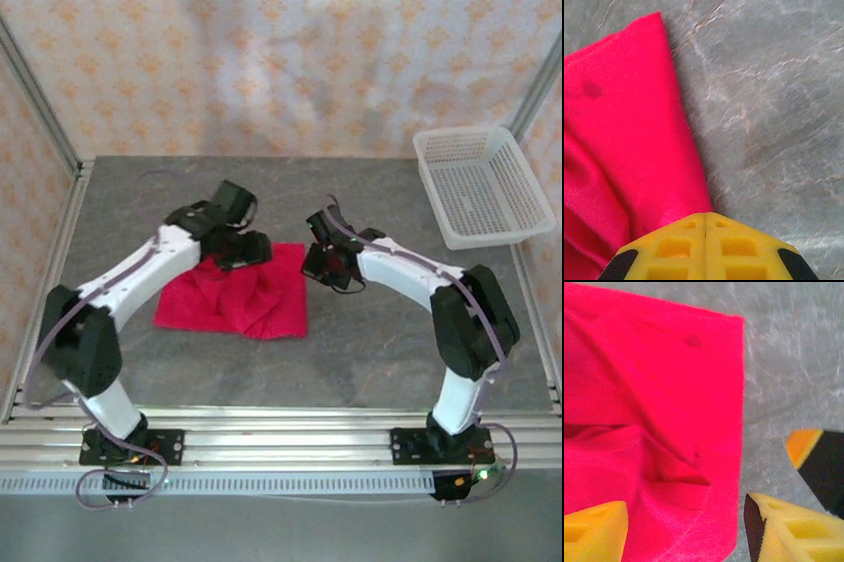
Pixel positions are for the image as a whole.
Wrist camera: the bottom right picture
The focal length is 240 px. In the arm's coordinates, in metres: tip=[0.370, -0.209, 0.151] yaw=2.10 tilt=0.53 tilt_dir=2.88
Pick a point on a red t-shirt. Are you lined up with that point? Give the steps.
Red t-shirt: at (613, 389)
Going straight down, the gripper lands at: (637, 453)
Error right in the picture ≈ -0.014 m
Error up in the picture ≈ 0.051 m
Picture right, in the arm's axes = (cos(yaw), sin(yaw)) = (cos(2.10), sin(2.10)) = (-0.505, 0.863)
Picture up, in the arm's axes = (-sin(yaw), cos(yaw)) = (-0.863, -0.505)
Move = error right × picture right + error up × picture up = -0.014 × (-0.505, 0.863) + 0.051 × (-0.863, -0.505) = (-0.037, -0.038) m
Target = tip + move = (0.370, -0.209) + (-0.037, -0.038) = (0.333, -0.247) m
Length of the move = √((-0.037)² + (-0.038)²) = 0.053 m
Lined up (within 0.02 m)? 0.053 ≥ 0.02, so no
